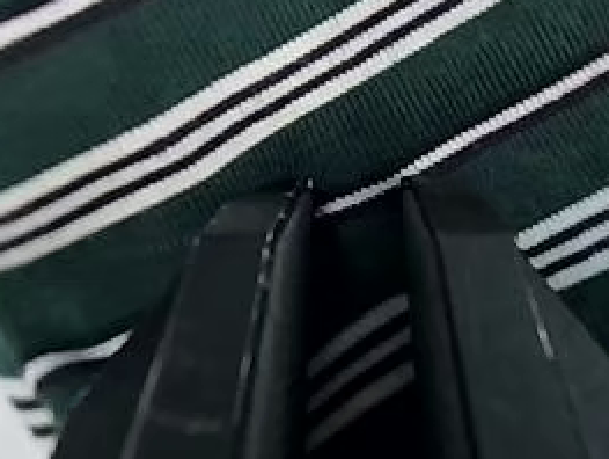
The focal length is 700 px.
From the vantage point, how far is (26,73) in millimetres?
100

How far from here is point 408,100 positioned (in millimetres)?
97

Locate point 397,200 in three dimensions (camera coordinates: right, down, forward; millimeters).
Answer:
(13, -4, 94)

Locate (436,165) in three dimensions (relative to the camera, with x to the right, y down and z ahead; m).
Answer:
(0.018, -0.009, 0.095)

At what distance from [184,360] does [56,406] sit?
0.128 ft

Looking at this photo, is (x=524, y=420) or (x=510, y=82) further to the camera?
(x=510, y=82)

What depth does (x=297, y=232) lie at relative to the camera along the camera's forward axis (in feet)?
0.264

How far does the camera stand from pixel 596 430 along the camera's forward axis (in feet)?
0.188

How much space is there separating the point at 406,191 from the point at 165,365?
0.037 m

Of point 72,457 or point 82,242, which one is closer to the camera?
point 72,457

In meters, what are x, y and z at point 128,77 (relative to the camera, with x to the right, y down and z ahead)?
(-0.025, -0.022, 0.099)

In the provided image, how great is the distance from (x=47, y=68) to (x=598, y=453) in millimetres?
85

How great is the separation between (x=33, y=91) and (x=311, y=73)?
39 mm

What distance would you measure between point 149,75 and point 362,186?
34mm

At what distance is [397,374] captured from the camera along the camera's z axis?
0.090 metres

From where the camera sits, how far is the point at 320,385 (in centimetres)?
9.1

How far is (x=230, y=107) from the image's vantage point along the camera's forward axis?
0.098 metres

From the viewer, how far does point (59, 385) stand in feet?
0.306

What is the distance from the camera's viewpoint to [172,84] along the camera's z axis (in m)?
0.099

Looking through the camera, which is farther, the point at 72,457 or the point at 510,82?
the point at 510,82

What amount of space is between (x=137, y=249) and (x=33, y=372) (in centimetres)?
2.0
